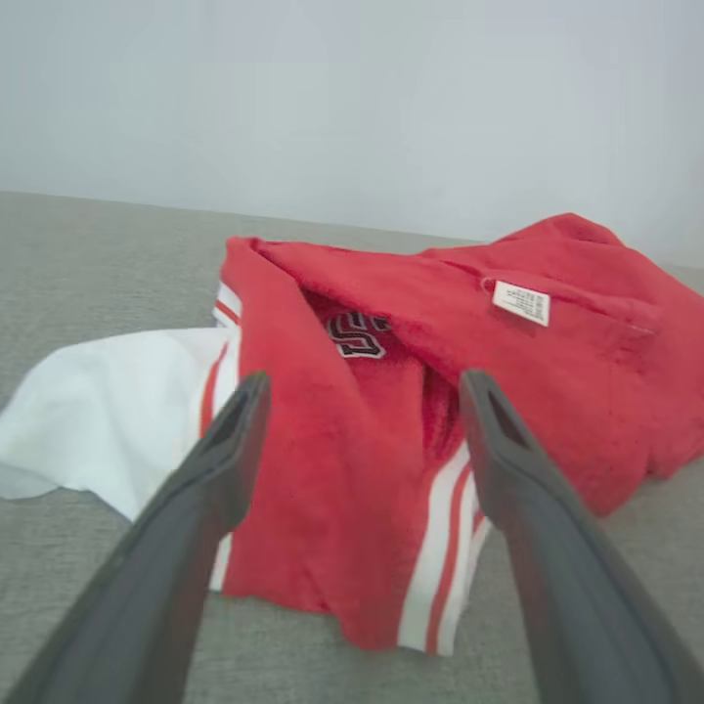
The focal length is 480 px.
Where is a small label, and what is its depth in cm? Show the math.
Position in the image: (522, 301)
Edges: (494, 293), (549, 311)
Size in pixels = √((549 − 494)² + (311 − 293)²) = 58 px
Physical size ≈ 2.8 cm
Distance from the camera = focal length × physical size ÷ size in pixels = 480 × 2.8 ÷ 58 = 23.2 cm
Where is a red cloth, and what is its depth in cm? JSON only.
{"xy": [648, 370], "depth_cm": 22.9}
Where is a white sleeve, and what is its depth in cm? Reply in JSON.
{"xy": [92, 431], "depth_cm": 16.5}
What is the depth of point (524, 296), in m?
0.228
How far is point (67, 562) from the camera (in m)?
0.155
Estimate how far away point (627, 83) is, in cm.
56.2
